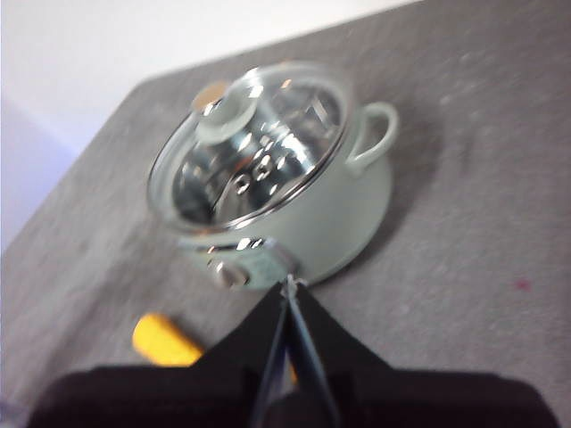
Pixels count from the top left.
The lid at pixel column 259, row 135, left or right of the fingertips, and how much? A rough figure will do.
0.04 m to the left
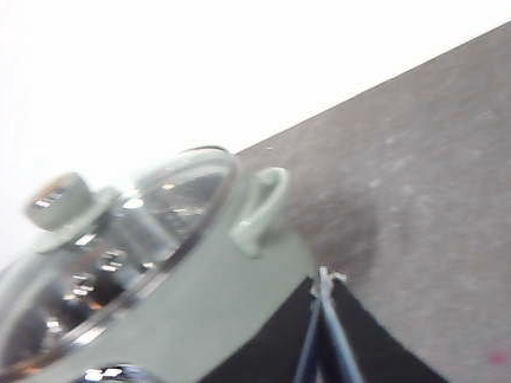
The lid at pixel column 15, row 316, left or right of the fingertips, and how much? A rough figure will do.
0.25 m to the left
